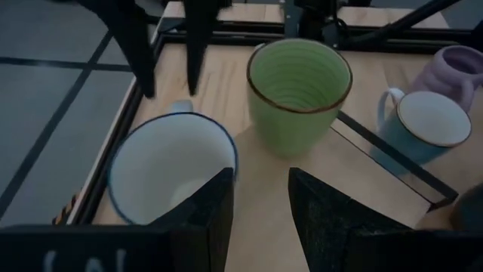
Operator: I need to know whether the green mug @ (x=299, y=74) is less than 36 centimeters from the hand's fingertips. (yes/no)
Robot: yes
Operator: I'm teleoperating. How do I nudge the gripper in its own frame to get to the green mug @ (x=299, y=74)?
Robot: right 4.5 centimeters; up 3.2 centimeters; forward 15.6 centimeters
